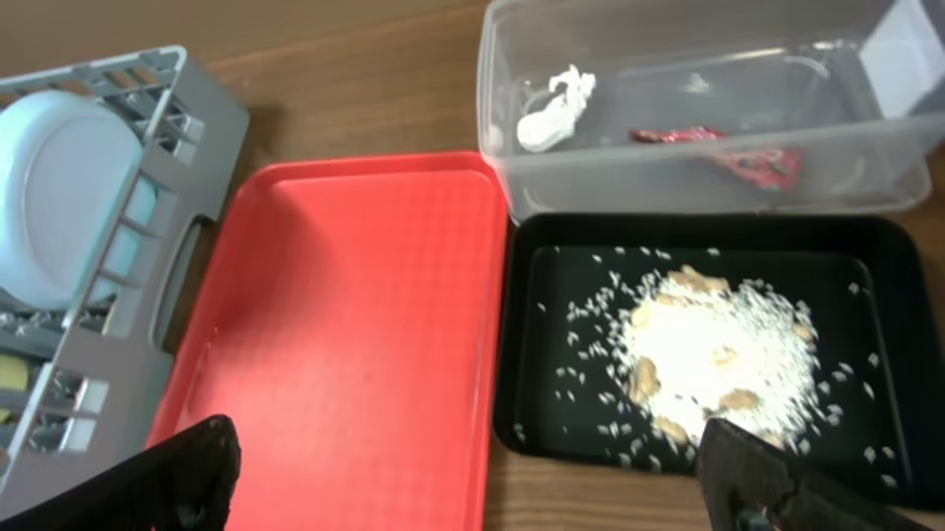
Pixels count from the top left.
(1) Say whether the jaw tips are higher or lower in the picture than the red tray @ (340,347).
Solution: lower
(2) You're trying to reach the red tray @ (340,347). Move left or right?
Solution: left
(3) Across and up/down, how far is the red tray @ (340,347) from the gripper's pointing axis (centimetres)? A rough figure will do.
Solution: left by 11 cm and down by 17 cm
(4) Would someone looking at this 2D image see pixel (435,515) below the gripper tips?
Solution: yes
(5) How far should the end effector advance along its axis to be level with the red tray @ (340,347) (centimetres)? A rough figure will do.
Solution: ~28 cm
